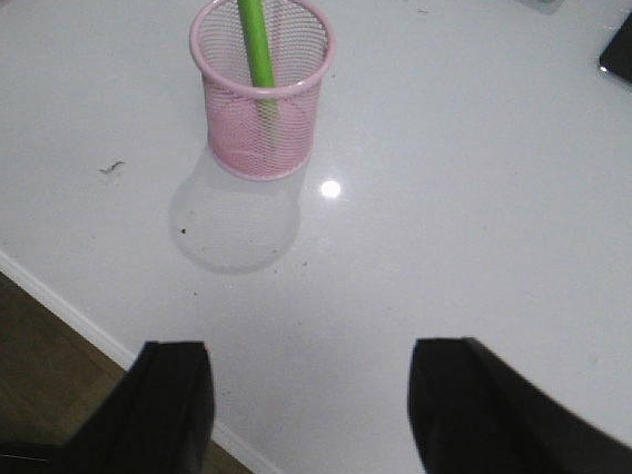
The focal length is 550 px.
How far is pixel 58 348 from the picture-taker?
3.619 ft

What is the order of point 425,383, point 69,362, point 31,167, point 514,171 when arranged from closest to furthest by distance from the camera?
point 425,383
point 31,167
point 514,171
point 69,362

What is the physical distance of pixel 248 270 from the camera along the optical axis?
1.223 feet

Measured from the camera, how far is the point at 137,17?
0.469m

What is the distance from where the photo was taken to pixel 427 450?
0.334ft

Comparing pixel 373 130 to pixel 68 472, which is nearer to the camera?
pixel 68 472

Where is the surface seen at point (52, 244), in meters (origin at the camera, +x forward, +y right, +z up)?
(0.367, -0.178, -0.005)

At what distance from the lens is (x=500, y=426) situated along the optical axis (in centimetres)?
8.9

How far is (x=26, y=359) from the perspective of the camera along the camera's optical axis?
42.85 inches

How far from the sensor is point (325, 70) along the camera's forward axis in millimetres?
330

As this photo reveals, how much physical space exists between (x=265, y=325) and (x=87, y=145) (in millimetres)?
193

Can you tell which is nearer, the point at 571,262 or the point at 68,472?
the point at 68,472

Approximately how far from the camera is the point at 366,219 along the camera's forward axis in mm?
400

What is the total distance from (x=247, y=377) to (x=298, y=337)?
0.041m

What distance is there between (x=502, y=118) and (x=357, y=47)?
13.7cm

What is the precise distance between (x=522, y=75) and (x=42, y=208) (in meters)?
0.401

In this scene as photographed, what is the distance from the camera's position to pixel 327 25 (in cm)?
34.7

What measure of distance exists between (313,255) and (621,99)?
0.309 m

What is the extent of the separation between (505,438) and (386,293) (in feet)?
0.951

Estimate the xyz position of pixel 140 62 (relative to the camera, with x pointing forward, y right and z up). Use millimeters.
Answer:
(447, -144, 143)

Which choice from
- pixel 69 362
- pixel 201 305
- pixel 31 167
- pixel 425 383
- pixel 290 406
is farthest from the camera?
pixel 69 362

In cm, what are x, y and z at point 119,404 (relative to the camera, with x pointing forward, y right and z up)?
(9.1, -3.3, -2.8)

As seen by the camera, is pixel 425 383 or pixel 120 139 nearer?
pixel 425 383
